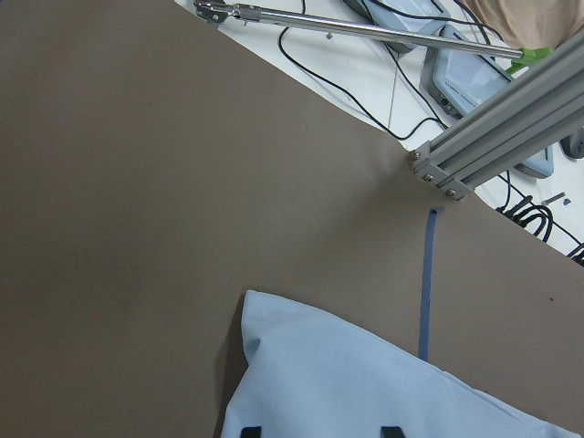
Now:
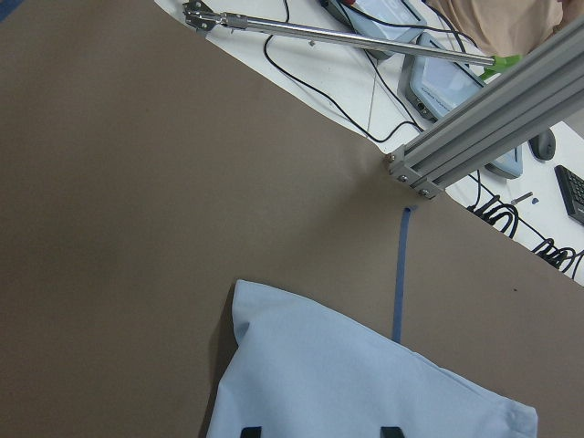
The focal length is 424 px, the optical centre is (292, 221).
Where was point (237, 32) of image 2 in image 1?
[251, 24]
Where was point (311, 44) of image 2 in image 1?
[328, 36]
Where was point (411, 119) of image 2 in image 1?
[434, 116]
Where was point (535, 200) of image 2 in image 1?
[566, 201]
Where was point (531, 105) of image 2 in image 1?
[577, 95]
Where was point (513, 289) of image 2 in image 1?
[549, 298]
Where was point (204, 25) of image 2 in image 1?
[216, 16]
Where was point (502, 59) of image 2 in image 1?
[531, 52]
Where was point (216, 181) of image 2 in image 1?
[225, 181]
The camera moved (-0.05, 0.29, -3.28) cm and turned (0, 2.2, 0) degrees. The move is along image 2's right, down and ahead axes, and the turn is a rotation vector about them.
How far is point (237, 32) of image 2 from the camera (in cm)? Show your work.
Same point in image 1: (251, 24)
Lens distortion: small
With the camera's turn undone = (251, 24) rotated by (0, -2.2, 0) degrees = (234, 23)
Shift in y = 23 − 32 = -9 px, too small to triangulate
Depth by eye ≈ 60.6 cm
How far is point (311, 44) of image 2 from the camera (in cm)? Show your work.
Same point in image 1: (328, 36)
Lens distortion: small
With the camera's turn undone = (328, 36) rotated by (0, -2.2, 0) degrees = (312, 36)
Shift in y = 36 − 44 = -8 px, too small to triangulate
Depth by eye ≈ 69.4 cm
